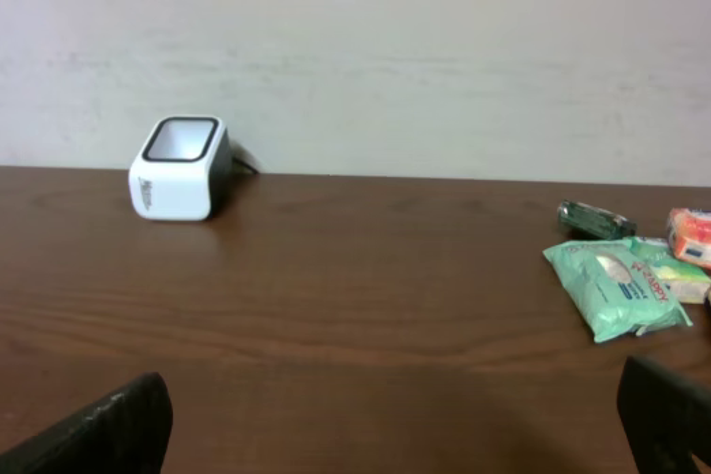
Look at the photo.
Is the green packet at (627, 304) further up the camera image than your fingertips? yes
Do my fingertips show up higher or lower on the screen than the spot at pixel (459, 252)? lower
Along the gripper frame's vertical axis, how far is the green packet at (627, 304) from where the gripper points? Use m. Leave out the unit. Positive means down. 0.115
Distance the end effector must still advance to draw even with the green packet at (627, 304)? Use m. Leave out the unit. 0.222
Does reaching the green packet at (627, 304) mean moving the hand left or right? right
